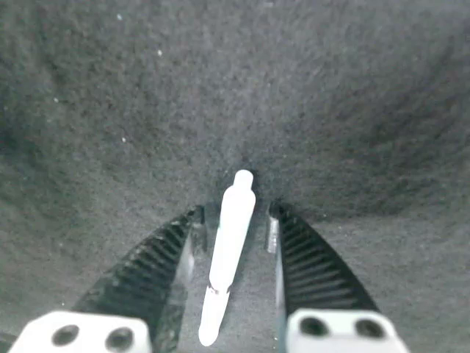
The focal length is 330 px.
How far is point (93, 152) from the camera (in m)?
0.119
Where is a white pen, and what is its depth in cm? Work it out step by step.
Location: (228, 249)
Endpoints: (212, 254), (238, 261)
Size in the image = √((238 − 212)² + (261 − 254)²) = 27 px
True size ≈ 1.1 cm
Depth = focal length × true size / size in the image = 330 × 1.1 / 27 = 13.4 cm
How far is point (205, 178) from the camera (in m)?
0.116
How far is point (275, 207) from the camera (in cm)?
12.1
